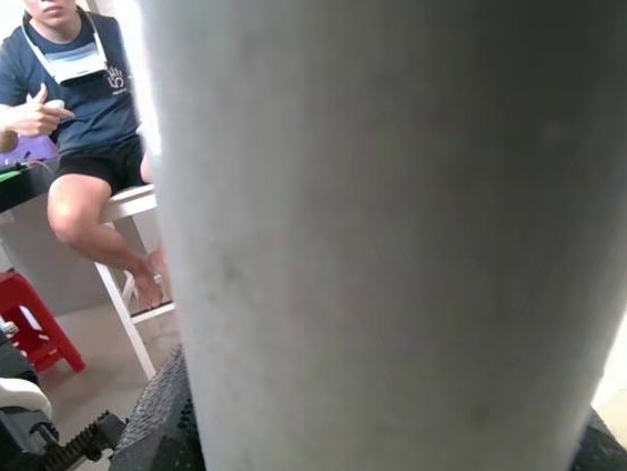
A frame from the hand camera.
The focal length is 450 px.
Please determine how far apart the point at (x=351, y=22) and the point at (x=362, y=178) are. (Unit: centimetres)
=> 1.3
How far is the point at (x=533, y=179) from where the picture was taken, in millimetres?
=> 41
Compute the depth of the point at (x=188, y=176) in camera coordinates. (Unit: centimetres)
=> 4.9
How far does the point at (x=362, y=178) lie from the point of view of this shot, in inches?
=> 1.6
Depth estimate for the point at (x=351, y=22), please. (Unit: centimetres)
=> 3.7
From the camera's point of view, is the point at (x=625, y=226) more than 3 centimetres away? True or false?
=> true
